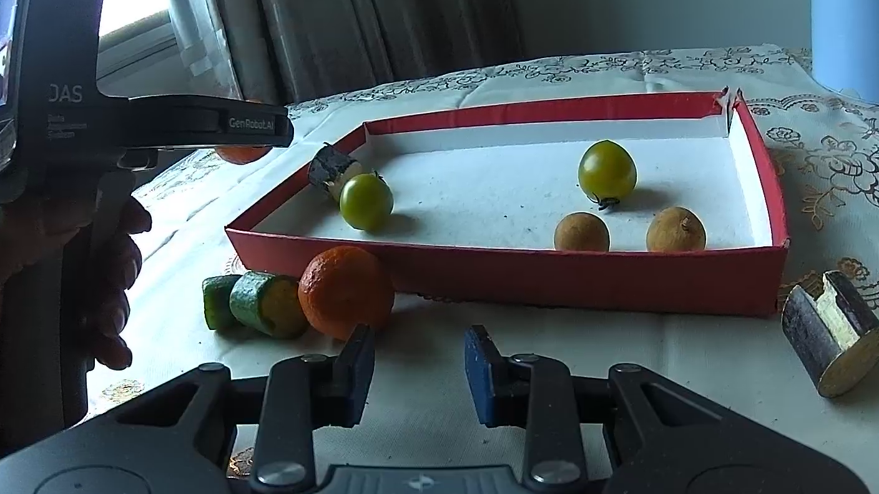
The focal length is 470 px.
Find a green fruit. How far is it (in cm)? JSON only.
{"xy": [366, 199], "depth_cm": 29.1}
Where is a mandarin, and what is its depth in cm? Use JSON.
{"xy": [346, 289], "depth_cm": 20.2}
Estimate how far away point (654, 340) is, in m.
0.166
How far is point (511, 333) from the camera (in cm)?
19.3
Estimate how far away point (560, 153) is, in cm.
33.0
